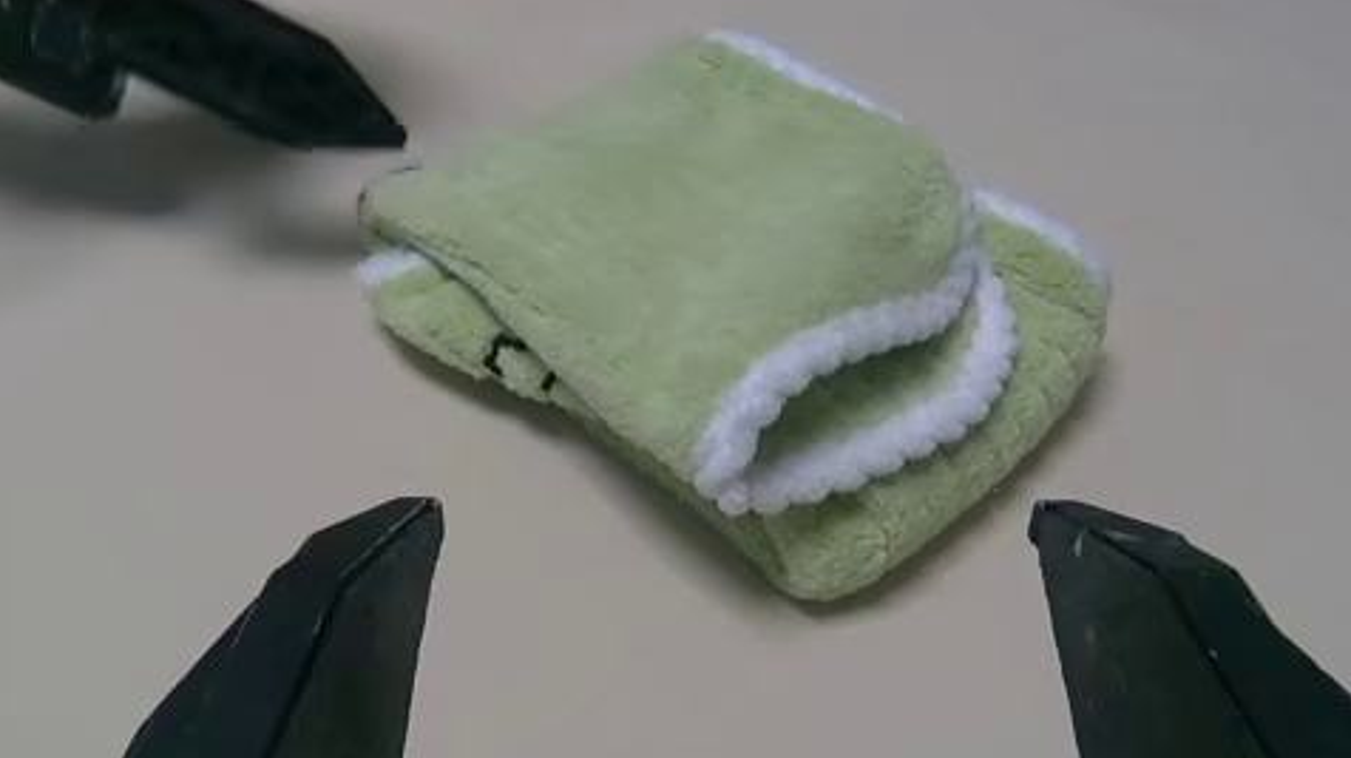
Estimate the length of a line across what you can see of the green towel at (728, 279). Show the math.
Actual size: about 15.1 cm
Endpoints: (505, 133), (1011, 465)
Size in pixels = sqrt((1011 - 505)^2 + (465 - 133)^2) = 605 px
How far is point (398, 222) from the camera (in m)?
0.27
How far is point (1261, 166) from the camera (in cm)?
38.4
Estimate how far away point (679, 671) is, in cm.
21.4
